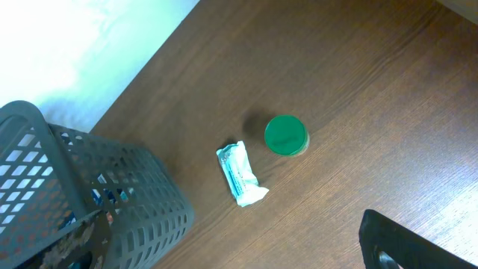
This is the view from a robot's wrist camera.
To grasp the green-lidded jar, the gripper must open about 70 mm.
From where the picture was taken, the green-lidded jar is about 389 mm away.
